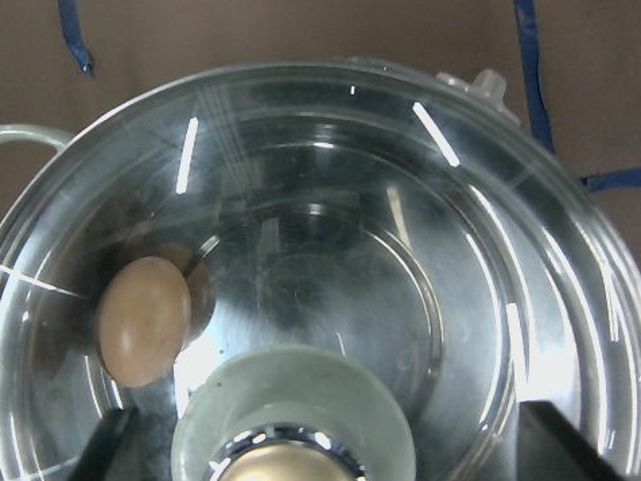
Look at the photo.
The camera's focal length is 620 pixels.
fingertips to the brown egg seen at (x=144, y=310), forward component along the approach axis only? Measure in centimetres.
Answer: 11.6 centimetres ahead.
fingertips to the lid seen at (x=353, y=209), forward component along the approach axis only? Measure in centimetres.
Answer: 13.9 centimetres ahead.
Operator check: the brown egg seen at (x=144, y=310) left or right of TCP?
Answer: Left, as far as I can tell.
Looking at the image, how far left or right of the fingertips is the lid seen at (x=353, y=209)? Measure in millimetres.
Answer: Probably 23 millimetres right.
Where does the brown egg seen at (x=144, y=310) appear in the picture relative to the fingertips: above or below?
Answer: The brown egg seen at (x=144, y=310) appears above the fingertips in the picture.
